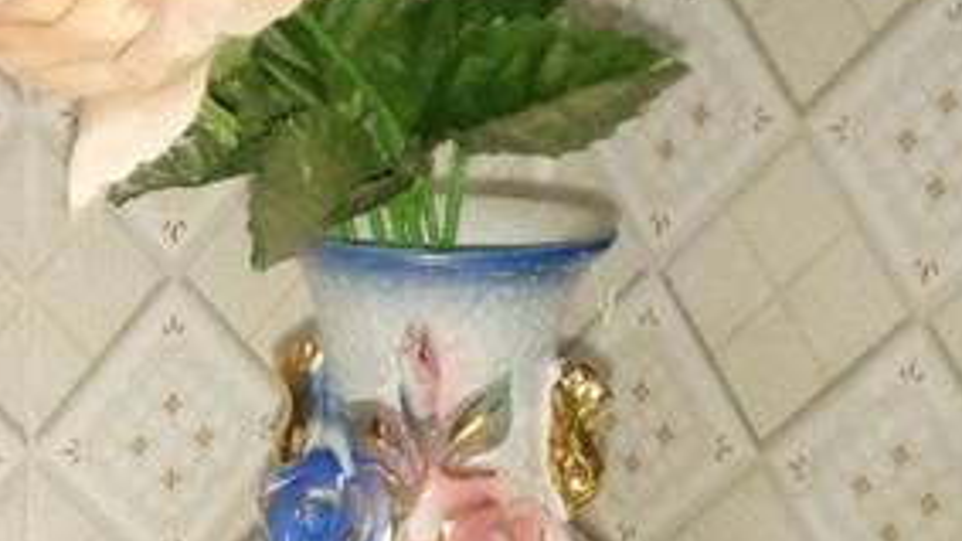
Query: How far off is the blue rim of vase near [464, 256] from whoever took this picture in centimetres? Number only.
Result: 79.1
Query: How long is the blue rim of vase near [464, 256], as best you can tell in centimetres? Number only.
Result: 7.4
